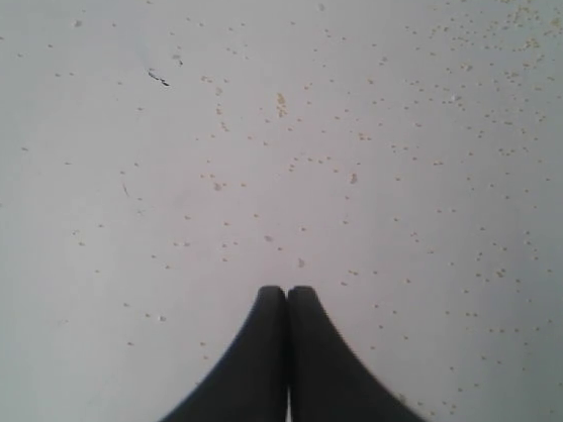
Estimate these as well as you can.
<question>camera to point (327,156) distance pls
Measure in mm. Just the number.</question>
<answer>296</answer>
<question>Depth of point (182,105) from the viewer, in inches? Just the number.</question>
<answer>11.6</answer>
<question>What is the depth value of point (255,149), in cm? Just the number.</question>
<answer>29.3</answer>
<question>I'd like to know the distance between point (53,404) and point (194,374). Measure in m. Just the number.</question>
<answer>0.075</answer>
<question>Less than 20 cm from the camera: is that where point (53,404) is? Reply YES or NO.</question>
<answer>NO</answer>
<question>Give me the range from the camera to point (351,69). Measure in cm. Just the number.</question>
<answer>30.4</answer>
